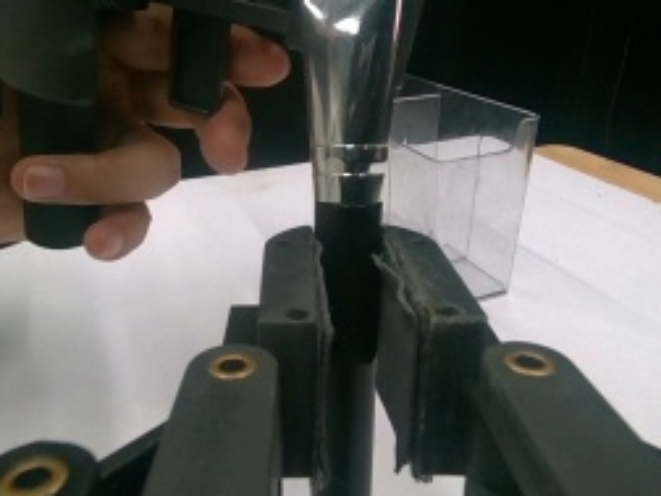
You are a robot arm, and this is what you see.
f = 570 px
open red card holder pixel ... No open red card holder in this image
extra camera distance the point at (588, 240) compared to the point at (428, 431) (cm) ... 32
measured depth of the point at (447, 101) (cm) ... 34
the handle at (347, 318) distance from lens (cm) ... 9
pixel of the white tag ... No white tag in this image
